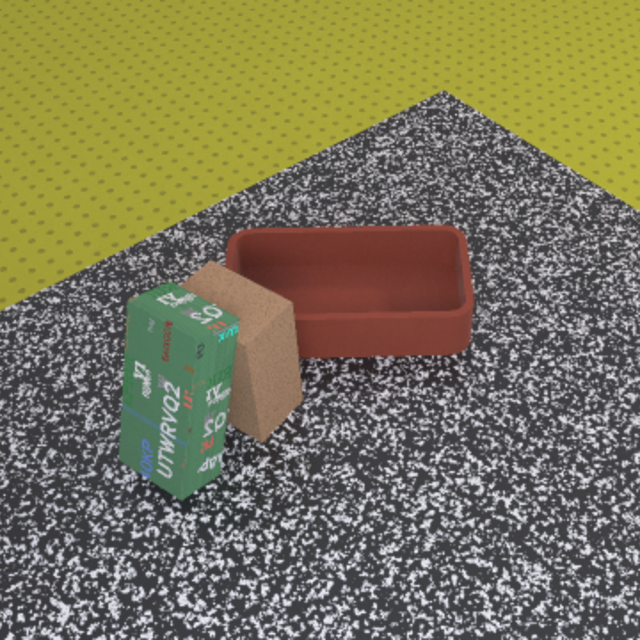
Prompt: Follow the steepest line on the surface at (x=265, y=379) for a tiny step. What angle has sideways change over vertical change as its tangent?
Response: Around 0°

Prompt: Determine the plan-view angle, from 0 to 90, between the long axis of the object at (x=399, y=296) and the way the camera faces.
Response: Around 85°

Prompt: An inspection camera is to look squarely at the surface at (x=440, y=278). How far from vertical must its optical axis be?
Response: Around 0°

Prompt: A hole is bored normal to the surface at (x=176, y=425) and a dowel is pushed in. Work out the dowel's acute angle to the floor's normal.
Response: Around 71°

